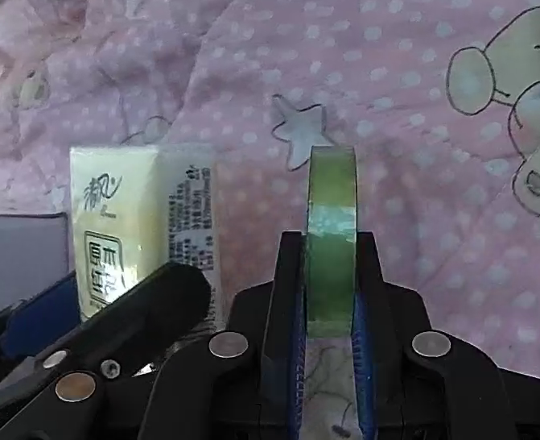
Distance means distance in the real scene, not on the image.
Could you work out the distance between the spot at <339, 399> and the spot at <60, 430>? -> 12 cm
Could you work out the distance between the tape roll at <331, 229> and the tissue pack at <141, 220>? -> 6 cm
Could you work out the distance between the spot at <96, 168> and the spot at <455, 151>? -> 11 cm
